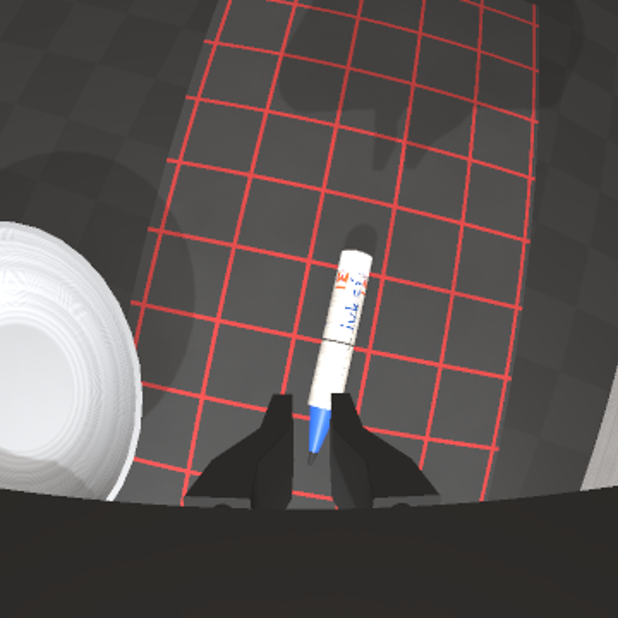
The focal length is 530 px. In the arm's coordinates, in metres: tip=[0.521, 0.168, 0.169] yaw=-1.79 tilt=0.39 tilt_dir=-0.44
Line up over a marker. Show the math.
Marker: pixel (337, 342)
Where the gripper would land: (289, 399)
Error right in the picture ≈ 0.023 m
Error up in the picture ≈ 0.030 m
Picture right, in the arm's axes = (cos(yaw), sin(yaw)) = (cos(-1.79), sin(-1.79)) = (-0.217, -0.976)
Picture up, in the arm's axes = (-sin(yaw), cos(yaw)) = (0.976, -0.217)
Move = error right · picture right + error up · picture up = 0.023 · (-0.217, -0.976) + 0.030 · (0.976, -0.217) = (0.024, -0.029) m
New position = tip + move = (0.521, 0.168) + (0.024, -0.029) = (0.545, 0.139) m
Length of the move = √(0.024² + (-0.029)²) = 0.038 m
Lined up before the move (within 0.02 m)? 0.038 ≥ 0.02, so no
